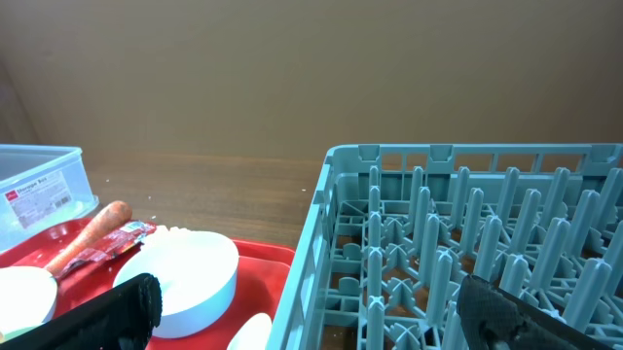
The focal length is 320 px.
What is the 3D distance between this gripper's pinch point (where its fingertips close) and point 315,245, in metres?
0.185

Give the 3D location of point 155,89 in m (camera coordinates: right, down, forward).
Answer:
(-0.333, -0.182, 0.682)

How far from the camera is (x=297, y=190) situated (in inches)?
21.45

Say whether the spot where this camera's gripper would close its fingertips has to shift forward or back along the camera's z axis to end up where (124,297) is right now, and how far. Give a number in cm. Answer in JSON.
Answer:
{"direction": "back", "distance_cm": 1.8}

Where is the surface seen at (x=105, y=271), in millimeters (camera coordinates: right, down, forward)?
(-243, 117, 375)

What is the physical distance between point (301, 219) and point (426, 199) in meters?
0.192

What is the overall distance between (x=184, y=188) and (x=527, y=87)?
0.610 metres

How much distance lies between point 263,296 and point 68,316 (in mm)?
288

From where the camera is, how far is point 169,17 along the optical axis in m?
0.601

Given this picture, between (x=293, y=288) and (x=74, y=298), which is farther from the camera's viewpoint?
(x=74, y=298)

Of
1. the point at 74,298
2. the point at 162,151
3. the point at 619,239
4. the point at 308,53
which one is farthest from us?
the point at 162,151

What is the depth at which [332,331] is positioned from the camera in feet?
0.951

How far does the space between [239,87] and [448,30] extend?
1.265 ft

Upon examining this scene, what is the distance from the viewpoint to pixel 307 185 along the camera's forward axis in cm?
55.7

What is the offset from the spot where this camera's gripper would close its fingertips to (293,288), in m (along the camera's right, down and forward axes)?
(-0.010, 0.043, 0.119)

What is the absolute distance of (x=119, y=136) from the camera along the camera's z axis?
767 millimetres

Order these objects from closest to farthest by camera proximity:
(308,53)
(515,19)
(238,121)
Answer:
(515,19), (308,53), (238,121)

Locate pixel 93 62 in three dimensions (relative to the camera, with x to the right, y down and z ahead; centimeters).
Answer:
(-47.4, -24.6, 69.1)

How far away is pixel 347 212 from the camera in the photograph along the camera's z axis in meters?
0.450

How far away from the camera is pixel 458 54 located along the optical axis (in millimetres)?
506

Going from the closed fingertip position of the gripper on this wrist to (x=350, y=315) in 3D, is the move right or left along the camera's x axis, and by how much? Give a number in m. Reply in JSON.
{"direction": "right", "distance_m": 0.039}

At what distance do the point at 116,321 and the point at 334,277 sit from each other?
0.292 m

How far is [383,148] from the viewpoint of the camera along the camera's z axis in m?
0.431

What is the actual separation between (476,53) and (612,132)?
24.9 centimetres

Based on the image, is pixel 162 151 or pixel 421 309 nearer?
pixel 421 309

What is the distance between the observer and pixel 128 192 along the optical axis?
23.13 inches
